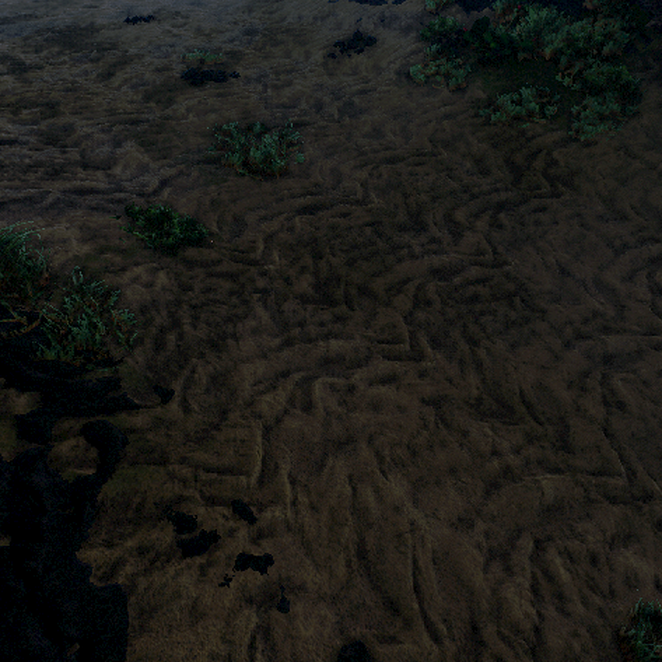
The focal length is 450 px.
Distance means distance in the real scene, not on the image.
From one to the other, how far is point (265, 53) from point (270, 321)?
647 centimetres

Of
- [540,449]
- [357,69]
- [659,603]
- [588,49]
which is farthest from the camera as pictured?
[357,69]

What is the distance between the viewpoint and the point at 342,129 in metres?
5.48

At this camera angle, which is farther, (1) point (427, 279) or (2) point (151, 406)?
(1) point (427, 279)

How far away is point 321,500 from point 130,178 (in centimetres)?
368

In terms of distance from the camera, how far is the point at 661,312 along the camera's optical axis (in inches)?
136

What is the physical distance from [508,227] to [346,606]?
11.6ft

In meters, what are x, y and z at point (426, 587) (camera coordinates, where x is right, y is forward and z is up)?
(0.38, 1.86, -1.02)

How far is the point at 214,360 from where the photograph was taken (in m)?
2.55

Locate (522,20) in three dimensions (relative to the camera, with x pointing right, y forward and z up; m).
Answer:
(2.95, 6.59, 4.79)

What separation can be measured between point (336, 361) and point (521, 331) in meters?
1.42

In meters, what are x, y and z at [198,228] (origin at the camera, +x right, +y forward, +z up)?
(-1.07, 3.57, 0.83)

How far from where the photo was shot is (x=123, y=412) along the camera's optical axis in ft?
6.81

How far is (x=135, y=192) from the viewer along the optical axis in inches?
158

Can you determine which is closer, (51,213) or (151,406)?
(151,406)

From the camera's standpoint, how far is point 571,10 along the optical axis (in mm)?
6467

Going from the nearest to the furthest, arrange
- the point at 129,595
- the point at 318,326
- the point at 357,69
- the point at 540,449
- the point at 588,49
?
the point at 129,595, the point at 540,449, the point at 318,326, the point at 588,49, the point at 357,69

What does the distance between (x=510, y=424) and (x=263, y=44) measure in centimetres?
797

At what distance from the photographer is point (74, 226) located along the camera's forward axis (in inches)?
130

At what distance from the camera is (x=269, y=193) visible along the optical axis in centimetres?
435

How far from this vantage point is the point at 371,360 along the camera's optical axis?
287 cm

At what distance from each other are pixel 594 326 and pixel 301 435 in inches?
94.8

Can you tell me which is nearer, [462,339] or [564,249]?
[462,339]
